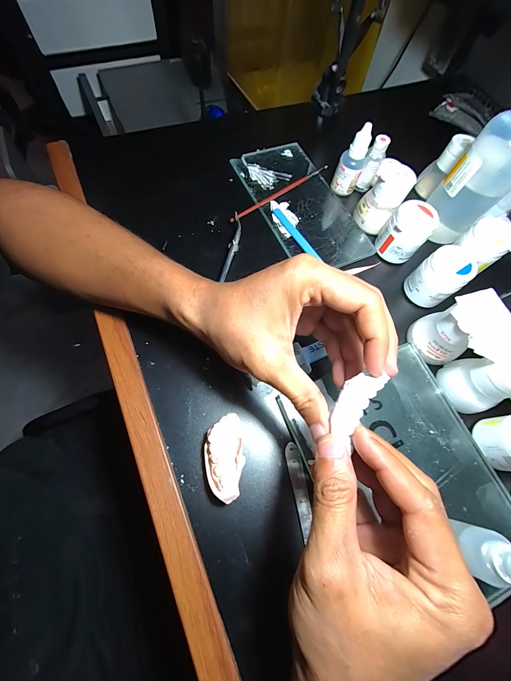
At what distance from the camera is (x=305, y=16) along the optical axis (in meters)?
0.493

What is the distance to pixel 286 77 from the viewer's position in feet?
1.987

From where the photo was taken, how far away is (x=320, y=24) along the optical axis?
1.717ft

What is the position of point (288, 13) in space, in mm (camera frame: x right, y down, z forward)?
(55, -544, 469)

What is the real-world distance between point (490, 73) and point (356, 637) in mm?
796

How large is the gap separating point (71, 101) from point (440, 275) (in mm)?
1107

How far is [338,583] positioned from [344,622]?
15mm

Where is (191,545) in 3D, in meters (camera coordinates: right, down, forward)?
(-0.047, 0.152, 0.209)

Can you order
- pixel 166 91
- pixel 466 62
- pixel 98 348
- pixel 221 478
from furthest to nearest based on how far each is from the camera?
pixel 98 348
pixel 166 91
pixel 466 62
pixel 221 478

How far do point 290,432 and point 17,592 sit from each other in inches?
11.51

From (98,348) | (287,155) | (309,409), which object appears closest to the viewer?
(309,409)

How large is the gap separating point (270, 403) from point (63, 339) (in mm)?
1133

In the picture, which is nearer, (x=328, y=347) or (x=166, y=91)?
(x=328, y=347)

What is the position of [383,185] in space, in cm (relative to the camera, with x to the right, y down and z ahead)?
(13.8, -16.7, 30.4)

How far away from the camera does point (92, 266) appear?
0.746ft

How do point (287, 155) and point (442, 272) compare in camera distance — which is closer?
point (442, 272)

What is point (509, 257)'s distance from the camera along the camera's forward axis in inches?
14.60

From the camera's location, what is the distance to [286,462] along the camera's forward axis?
24.1cm

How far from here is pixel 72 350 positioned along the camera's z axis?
109.0 cm

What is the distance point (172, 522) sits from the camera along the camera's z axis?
0.702 ft

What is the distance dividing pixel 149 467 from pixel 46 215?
0.219 m

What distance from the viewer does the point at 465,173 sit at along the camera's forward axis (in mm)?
283
